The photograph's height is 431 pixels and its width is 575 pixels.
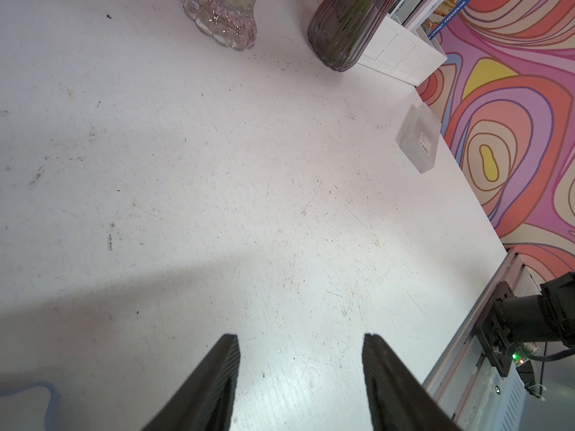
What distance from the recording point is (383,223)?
325 mm

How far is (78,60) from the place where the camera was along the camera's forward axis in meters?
0.19

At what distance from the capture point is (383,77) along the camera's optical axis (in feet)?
1.77

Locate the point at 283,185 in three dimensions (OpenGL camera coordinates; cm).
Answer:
(-0.4, 3.0, -25.4)

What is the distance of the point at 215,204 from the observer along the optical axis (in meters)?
0.20

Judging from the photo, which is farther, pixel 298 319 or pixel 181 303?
pixel 298 319

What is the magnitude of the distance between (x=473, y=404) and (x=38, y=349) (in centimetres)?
40.4

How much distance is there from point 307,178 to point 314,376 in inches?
7.15

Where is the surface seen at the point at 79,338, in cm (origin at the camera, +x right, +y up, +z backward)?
(-11.0, -6.1, -13.5)

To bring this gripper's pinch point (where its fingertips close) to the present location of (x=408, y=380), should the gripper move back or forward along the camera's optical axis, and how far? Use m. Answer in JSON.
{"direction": "back", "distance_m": 0.028}

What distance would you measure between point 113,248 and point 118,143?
7.5 cm

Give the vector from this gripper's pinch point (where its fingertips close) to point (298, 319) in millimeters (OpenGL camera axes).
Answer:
(5, -33, -110)

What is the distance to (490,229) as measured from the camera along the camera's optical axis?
54.3cm

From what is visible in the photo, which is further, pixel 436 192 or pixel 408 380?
pixel 436 192

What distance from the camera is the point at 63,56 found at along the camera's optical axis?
186 millimetres

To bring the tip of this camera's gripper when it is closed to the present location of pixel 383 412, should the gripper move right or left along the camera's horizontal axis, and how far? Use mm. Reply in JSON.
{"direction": "right", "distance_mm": 26}

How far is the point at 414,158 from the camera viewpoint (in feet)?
1.45

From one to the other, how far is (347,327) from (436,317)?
0.528 ft

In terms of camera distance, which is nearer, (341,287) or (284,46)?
(341,287)

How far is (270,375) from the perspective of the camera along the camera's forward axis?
0.581 feet

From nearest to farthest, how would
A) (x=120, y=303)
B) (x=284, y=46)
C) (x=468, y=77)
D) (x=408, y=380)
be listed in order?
(x=408, y=380), (x=120, y=303), (x=284, y=46), (x=468, y=77)

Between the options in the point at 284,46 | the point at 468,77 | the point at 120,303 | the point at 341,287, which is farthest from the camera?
the point at 468,77

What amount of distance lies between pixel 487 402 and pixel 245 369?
0.33 meters

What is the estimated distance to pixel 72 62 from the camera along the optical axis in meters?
0.19

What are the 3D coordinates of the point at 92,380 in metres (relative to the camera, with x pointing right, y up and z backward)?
(-0.100, -0.080, -0.132)

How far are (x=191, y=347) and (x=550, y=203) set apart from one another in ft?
2.55

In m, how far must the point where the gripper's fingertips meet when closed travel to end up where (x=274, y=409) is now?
0.11
